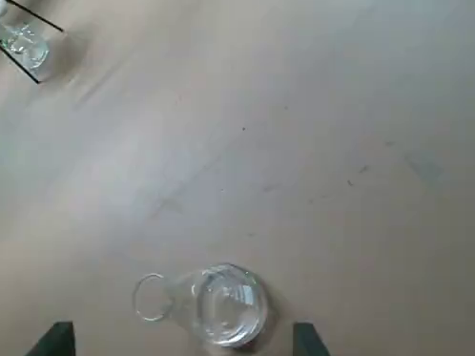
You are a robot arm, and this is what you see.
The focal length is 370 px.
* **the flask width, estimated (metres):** 0.080
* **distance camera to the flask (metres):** 0.400
